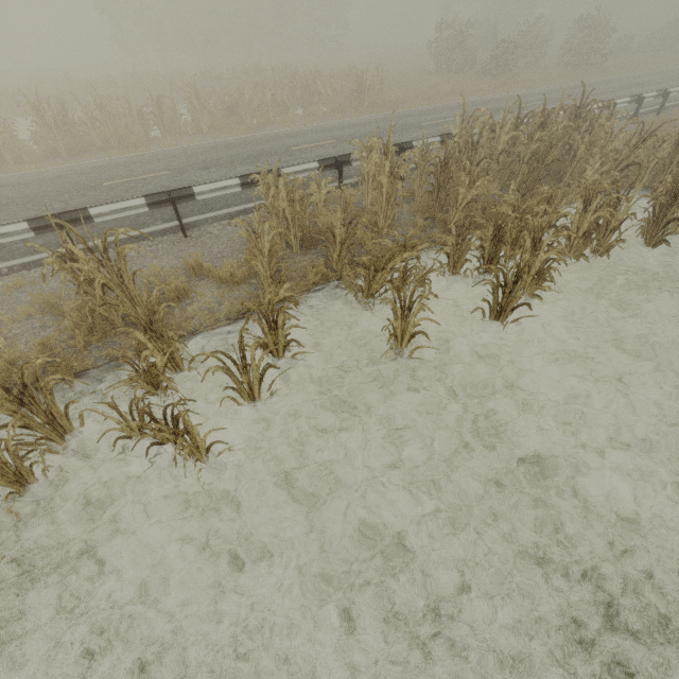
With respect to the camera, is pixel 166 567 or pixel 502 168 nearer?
pixel 166 567

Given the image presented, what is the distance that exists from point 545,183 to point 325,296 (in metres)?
7.47

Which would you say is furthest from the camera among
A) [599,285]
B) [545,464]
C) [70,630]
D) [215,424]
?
[599,285]

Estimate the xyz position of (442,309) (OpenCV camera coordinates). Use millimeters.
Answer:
(2019, -590, 6625)

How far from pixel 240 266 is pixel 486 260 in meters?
4.65

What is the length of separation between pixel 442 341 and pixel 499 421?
5.62 ft

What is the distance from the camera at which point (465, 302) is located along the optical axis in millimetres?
6750

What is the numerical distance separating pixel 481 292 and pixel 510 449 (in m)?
3.49

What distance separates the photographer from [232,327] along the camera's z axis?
567 cm

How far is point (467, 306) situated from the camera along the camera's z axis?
6672mm

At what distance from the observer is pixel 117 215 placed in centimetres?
684

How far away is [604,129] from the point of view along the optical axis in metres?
8.23

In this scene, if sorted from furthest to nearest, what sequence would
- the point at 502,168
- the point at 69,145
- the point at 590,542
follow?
the point at 69,145, the point at 502,168, the point at 590,542

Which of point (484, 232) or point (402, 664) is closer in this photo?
point (402, 664)

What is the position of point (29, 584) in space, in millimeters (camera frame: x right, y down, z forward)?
(-3201, 2523, 3502)

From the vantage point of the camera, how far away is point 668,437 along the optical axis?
4383 mm

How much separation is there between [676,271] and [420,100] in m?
18.1

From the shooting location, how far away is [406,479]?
4176 mm

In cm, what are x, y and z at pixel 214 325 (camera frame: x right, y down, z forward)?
(-205, -24, 559)

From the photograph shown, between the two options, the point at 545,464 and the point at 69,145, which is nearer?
the point at 545,464

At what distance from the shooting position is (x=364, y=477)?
4.20 meters

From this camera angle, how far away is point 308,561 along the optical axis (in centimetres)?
356
